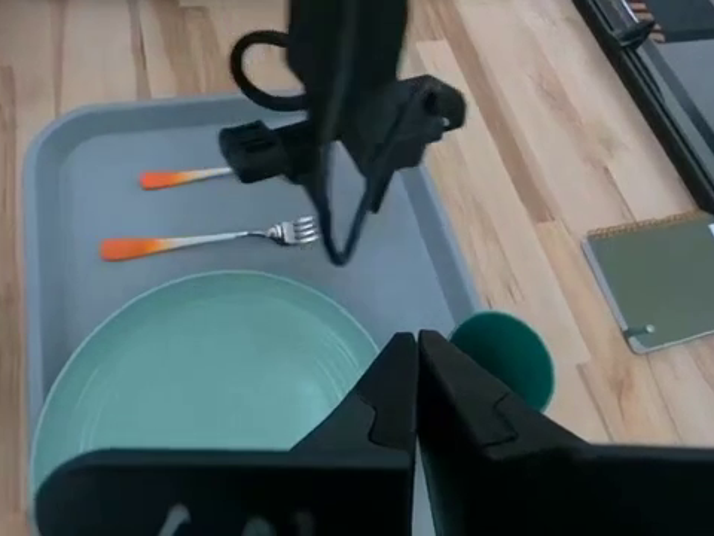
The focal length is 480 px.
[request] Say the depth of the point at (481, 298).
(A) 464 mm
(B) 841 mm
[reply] (A) 464 mm
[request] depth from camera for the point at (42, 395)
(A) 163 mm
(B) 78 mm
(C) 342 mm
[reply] (C) 342 mm
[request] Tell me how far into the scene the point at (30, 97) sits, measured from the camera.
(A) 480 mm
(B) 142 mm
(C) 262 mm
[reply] (A) 480 mm
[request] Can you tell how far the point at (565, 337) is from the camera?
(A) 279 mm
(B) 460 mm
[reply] (B) 460 mm
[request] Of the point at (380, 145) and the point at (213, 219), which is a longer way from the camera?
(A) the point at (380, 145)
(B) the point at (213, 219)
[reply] (B) the point at (213, 219)
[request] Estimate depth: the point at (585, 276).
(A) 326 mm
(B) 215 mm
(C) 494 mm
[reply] (C) 494 mm
